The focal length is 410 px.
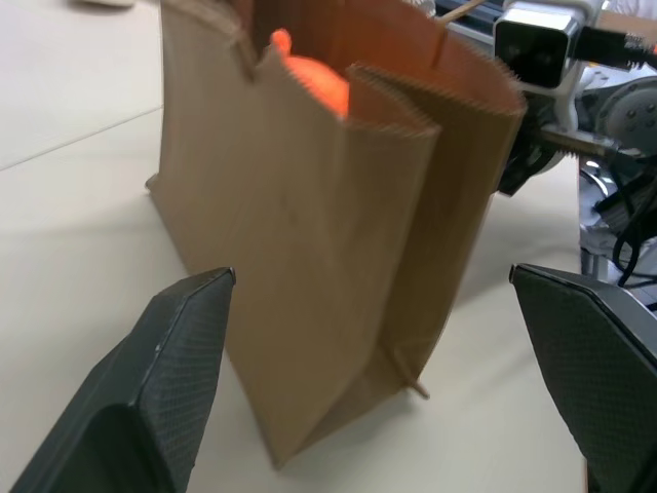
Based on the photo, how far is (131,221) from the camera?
26.4 centimetres

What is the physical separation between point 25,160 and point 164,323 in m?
0.30

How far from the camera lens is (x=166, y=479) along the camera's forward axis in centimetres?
6.2

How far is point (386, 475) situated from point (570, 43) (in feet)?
0.75

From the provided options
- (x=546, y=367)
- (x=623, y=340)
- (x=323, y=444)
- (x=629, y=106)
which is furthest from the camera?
(x=629, y=106)

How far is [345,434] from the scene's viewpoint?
186mm

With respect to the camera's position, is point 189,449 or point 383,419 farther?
point 383,419

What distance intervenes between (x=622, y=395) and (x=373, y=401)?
0.478ft

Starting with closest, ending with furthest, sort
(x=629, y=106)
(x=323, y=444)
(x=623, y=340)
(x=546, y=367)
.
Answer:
1. (x=623, y=340)
2. (x=546, y=367)
3. (x=323, y=444)
4. (x=629, y=106)

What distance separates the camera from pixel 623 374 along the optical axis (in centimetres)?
6.4

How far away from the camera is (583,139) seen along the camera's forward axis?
23.5cm

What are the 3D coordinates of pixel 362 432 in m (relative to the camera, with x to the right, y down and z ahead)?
(0.018, 0.085, 0.188)

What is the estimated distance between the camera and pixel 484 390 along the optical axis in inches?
8.52

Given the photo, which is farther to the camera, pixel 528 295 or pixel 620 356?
pixel 528 295

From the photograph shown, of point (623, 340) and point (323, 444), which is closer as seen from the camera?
point (623, 340)

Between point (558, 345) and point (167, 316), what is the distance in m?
0.07

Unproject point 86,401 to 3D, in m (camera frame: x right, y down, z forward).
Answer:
(-0.033, 0.021, 0.057)

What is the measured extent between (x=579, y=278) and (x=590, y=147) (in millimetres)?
198

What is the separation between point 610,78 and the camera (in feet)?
0.94

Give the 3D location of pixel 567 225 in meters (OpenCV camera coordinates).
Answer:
(0.235, -0.024, 0.391)

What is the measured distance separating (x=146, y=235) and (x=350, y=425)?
0.17 meters

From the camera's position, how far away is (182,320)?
70 mm

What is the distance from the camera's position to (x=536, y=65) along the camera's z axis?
8.72 inches
